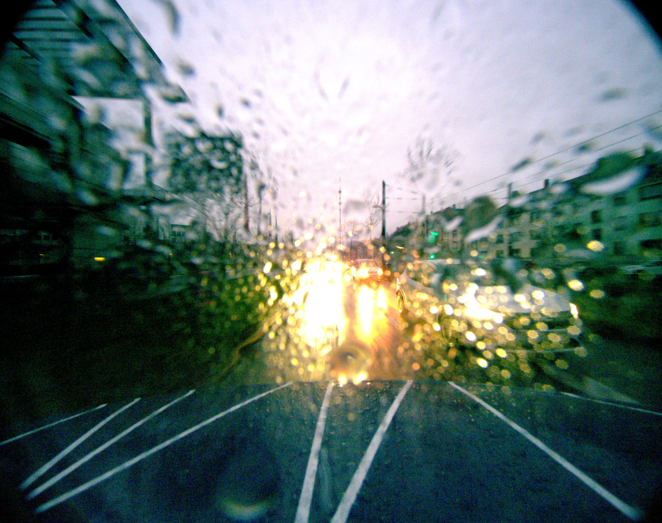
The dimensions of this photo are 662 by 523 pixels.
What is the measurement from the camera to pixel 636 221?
27.7 meters

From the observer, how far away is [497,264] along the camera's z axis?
115ft

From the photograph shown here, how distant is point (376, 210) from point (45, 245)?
74.6 metres

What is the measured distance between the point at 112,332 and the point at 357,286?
531 inches

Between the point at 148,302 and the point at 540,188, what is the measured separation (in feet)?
202

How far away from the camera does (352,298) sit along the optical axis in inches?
391

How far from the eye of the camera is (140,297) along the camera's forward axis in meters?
10.4

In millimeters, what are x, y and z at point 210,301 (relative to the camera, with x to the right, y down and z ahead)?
(-2982, 926, 5683)

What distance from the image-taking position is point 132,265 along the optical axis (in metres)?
15.4

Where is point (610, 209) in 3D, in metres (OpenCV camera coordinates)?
(36.04, -7.06, 30.09)

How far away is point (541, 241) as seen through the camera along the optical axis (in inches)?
1546

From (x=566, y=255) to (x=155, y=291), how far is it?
50659 mm

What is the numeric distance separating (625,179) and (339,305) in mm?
44070

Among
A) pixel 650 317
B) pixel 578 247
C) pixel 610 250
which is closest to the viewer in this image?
pixel 650 317

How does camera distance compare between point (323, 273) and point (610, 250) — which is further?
point (610, 250)

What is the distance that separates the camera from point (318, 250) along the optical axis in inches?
673

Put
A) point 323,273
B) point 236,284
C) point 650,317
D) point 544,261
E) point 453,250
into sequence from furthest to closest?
point 453,250, point 544,261, point 323,273, point 236,284, point 650,317

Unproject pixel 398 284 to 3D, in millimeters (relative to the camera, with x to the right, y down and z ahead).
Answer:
(1870, 577, 6528)

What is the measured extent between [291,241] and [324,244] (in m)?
38.8

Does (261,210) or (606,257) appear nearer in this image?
(261,210)

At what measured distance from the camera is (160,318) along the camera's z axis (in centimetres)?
597

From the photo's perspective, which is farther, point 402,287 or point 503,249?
point 503,249

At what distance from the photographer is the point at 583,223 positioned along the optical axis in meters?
33.1
